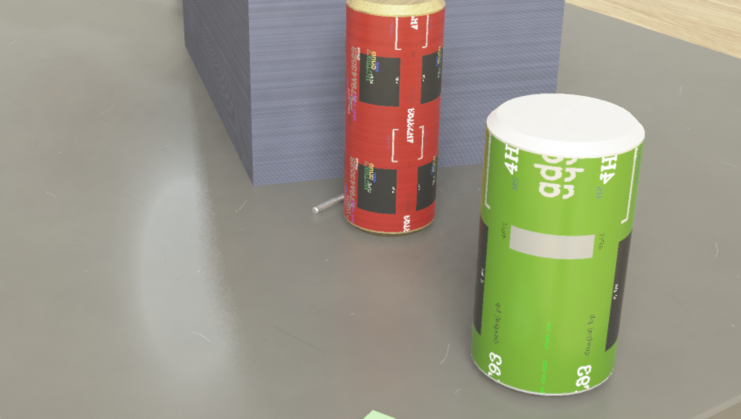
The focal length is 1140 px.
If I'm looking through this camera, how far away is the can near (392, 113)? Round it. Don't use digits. sixty-one centimetres
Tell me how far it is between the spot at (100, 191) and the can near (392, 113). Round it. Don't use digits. twenty centimetres
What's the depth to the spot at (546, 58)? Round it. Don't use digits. seventy-three centimetres
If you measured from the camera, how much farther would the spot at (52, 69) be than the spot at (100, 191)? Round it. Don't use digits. twenty-one centimetres
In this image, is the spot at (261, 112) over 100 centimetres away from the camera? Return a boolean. false
